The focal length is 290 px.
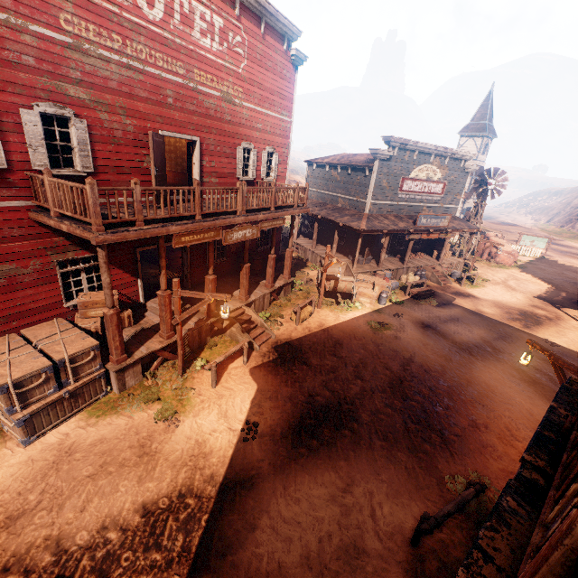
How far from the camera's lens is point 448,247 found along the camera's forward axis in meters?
23.2

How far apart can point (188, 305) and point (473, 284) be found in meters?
20.2

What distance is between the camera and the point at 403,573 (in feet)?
17.5

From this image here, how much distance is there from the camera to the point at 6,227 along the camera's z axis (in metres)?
7.46

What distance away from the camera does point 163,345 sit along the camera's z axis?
927 centimetres

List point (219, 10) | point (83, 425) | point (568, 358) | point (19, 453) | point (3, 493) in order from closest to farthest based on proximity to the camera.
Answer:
point (3, 493) → point (19, 453) → point (83, 425) → point (219, 10) → point (568, 358)

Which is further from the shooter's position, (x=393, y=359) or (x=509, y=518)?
(x=393, y=359)

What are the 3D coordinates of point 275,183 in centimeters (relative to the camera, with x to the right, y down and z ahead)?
(-56, -422, 1158)

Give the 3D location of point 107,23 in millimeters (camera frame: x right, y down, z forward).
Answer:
(-5047, -7388, 8055)

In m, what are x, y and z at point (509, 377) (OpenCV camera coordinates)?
(8.64, 3.44, 11.30)

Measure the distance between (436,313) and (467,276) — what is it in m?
8.85

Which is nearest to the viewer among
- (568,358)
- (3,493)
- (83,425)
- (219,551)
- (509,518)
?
(509,518)

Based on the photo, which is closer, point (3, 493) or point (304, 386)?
point (3, 493)

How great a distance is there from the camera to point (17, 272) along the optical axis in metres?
7.92

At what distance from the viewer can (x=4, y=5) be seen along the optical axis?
21.0 feet

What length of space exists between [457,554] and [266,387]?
582 centimetres

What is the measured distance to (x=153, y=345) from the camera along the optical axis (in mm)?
9172

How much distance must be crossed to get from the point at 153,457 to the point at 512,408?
435 inches

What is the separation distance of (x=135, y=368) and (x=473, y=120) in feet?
169

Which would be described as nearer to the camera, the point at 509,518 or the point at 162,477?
the point at 509,518

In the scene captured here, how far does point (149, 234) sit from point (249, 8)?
11.3 m

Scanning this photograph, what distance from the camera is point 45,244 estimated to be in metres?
8.27

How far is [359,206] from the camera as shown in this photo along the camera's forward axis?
1966 cm
